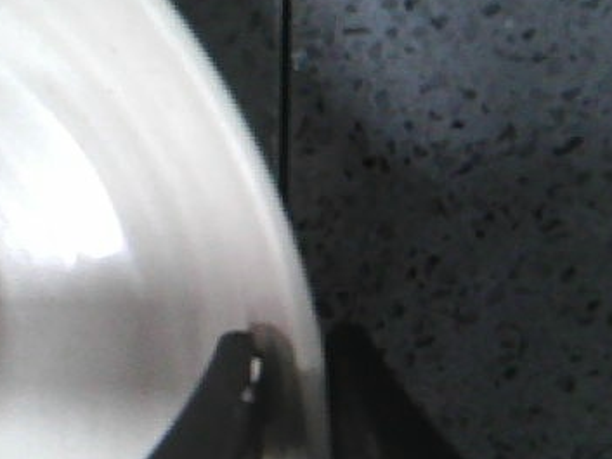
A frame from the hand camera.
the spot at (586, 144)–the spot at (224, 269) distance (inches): 2.2
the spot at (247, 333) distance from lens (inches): 4.8
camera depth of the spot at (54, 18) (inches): 4.5
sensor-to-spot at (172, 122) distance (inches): 4.5
